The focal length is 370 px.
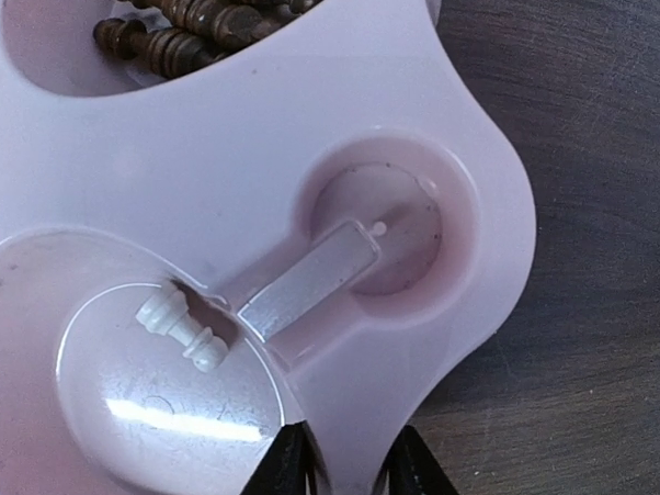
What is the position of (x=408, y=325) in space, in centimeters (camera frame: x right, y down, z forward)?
(1.4, 1.4, 6.6)

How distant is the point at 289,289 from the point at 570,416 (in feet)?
0.47

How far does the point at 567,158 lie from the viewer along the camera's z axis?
119mm

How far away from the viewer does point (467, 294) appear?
6.6cm

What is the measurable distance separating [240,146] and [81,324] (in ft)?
0.32

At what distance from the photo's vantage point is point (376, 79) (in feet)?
0.20

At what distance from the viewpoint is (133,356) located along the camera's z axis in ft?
0.36

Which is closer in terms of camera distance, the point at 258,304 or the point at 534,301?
the point at 258,304

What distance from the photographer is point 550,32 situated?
0.12m

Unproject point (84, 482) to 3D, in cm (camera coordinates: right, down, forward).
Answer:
(-9.3, 8.8, 9.9)

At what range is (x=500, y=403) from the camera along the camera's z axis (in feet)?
0.41

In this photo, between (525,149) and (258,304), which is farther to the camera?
(525,149)

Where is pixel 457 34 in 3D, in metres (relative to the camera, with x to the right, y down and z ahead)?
(0.047, -0.079, 0.117)

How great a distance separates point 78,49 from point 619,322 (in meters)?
0.24

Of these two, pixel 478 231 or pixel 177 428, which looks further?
pixel 177 428

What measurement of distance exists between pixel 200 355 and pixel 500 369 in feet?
0.34

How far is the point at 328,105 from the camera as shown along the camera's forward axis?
0.195 ft

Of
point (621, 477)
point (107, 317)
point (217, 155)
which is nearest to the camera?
point (217, 155)

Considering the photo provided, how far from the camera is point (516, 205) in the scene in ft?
0.21

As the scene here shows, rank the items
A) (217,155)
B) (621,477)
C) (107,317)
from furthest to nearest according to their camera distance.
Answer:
(621,477), (107,317), (217,155)

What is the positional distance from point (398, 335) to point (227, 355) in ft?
0.21

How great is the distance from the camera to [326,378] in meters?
0.07

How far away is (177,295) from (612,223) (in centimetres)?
16.1
